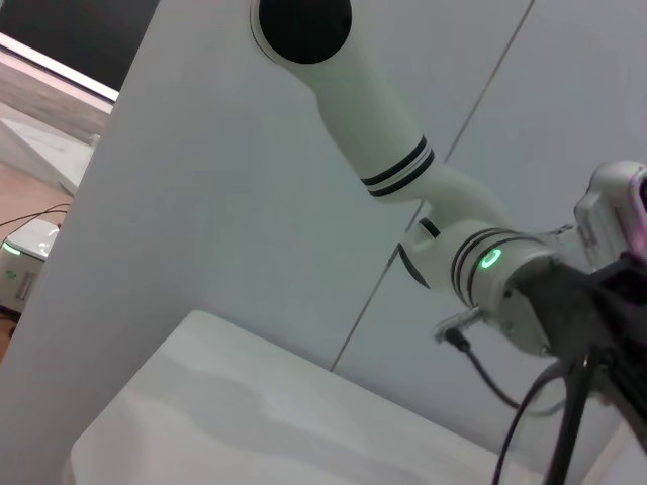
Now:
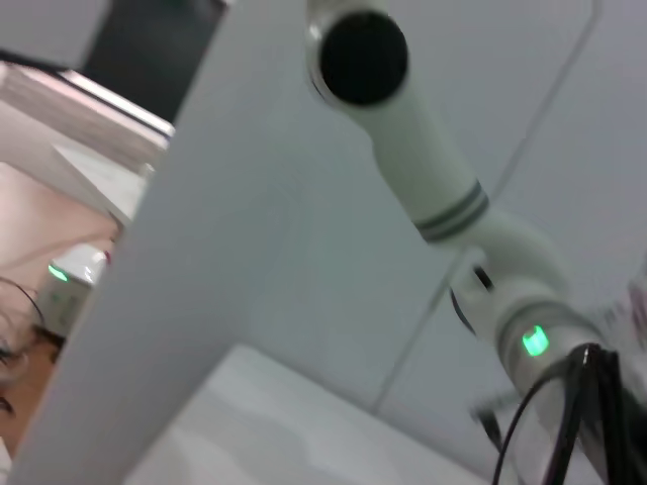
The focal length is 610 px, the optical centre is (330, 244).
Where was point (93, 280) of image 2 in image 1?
[46, 253]
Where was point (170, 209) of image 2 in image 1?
[118, 175]
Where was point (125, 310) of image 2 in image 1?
[77, 279]
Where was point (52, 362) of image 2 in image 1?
[9, 337]
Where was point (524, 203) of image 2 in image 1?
[474, 161]
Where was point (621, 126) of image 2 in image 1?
[566, 82]
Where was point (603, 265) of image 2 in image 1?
[550, 220]
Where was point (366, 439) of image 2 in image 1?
[324, 396]
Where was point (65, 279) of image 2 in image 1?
[19, 254]
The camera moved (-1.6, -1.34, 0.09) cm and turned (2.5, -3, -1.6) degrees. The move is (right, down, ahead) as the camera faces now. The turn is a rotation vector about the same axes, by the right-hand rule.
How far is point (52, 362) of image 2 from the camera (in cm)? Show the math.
Same point in image 1: (9, 337)
Lens distortion: small
Corrected for the turn = (9, 337) rotated by (-2.5, 3, 1.6) degrees = (44, 353)
Disparity in y = 353 - 362 = -9 px, too small to triangulate
Estimated depth ≈ 171.3 cm
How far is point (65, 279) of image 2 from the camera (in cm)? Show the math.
Same point in image 1: (19, 254)
Lens distortion: small
Corrected for the turn = (19, 254) rotated by (-2.5, 3, 1.6) degrees = (57, 272)
Disparity in x = 57 - 65 = -8 px, too small to triangulate
Estimated depth ≈ 167.7 cm
